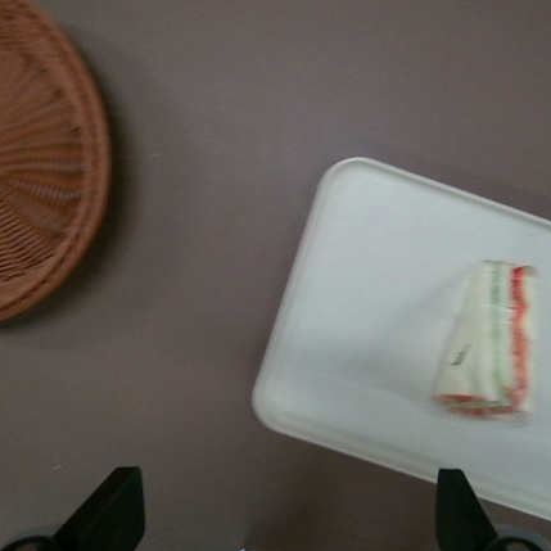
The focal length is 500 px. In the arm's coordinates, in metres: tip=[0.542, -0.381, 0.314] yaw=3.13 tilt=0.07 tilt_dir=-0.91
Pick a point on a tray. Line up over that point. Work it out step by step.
Tray: pixel (394, 240)
Where the gripper would land: (330, 334)
Offset right in the image ≈ 0.059 m
Offset up in the image ≈ 0.086 m
Image right, in the arm's axes = (cos(yaw), sin(yaw)) = (cos(3.13), sin(3.13)) = (-1.000, 0.012)
Image up, in the arm's axes = (-sin(yaw), cos(yaw)) = (-0.012, -1.000)
Move = offset right × image right + offset up × image up = 0.059 × (-1.000, 0.012) + 0.086 × (-0.012, -1.000) = (-0.060, -0.085) m
Goal = tip + move = (0.542, -0.381) + (-0.060, -0.085) = (0.482, -0.466) m
Distance to move = √((-0.060)² + (-0.085)²) = 0.104 m
Lined up before the move (within 0.02 m)? 0.104 ≥ 0.02, so no
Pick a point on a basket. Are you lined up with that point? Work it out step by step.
Basket: pixel (12, 125)
Where the gripper would land: (330, 334)
Offset right in the image ≈ -0.280 m
Offset up in the image ≈ 0.194 m
Image right, in the arm's axes = (cos(yaw), sin(yaw)) = (cos(3.13), sin(3.13)) = (-1.000, 0.012)
Image up, in the arm's axes = (-sin(yaw), cos(yaw)) = (-0.012, -1.000)
Move = offset right × image right + offset up × image up = -0.280 × (-1.000, 0.012) + 0.194 × (-0.012, -1.000) = (0.278, -0.197) m
Goal = tip + move = (0.542, -0.381) + (0.278, -0.197) = (0.820, -0.578) m
Distance to move = √(0.278² + (-0.197)²) = 0.341 m
Lined up (within 0.02 m)? 0.341 ≥ 0.02, so no
